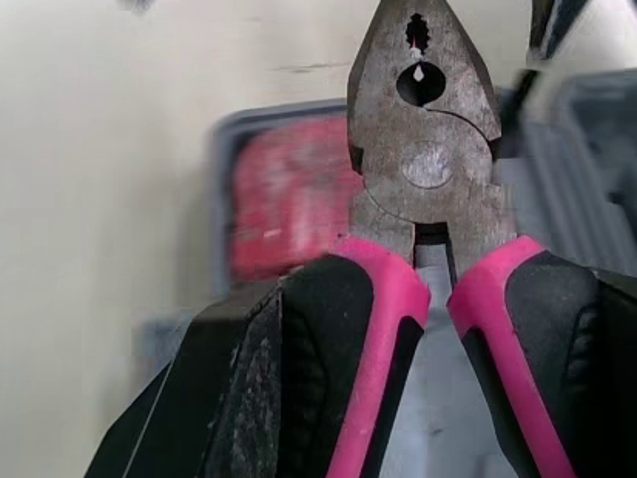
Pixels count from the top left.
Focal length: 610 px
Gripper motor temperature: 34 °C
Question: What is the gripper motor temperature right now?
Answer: 34 °C

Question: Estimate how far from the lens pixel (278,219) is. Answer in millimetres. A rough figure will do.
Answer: Around 202 millimeters

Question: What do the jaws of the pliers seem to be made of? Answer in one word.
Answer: Metal

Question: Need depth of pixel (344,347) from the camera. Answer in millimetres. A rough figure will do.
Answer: Around 76 millimeters

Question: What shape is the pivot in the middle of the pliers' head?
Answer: The pivot is round, like a flat disc.

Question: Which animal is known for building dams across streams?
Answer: The beaver

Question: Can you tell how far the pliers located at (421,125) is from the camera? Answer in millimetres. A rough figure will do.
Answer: Around 97 millimeters

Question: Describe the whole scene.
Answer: A pair of pliers with pink and black handles is seen up close, with its worn grey jaws pointing toward the top of the view. Behind it, out of focus, are grey containers, one with something red in it, on a pale surface.

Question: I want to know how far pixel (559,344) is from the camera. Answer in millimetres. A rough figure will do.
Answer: Around 71 millimeters

